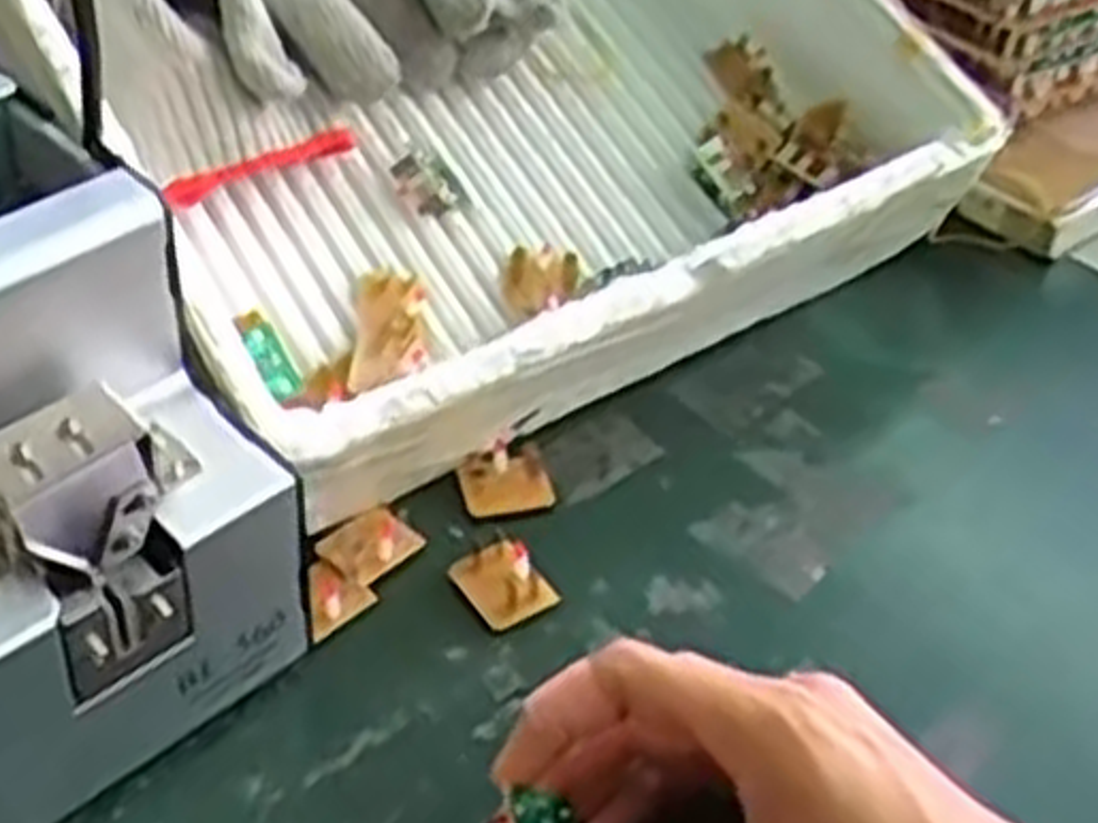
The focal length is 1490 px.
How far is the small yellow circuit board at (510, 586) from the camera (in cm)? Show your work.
Opposite edges: (478, 549), (527, 620)
Physical size ≈ 2.8 cm
Size in the image = √((527 - 478)² + (620 - 549)²) = 86 px
Depth = focal length × physical size / size in the image = 1490 × 2.8 / 86 = 48.5 cm
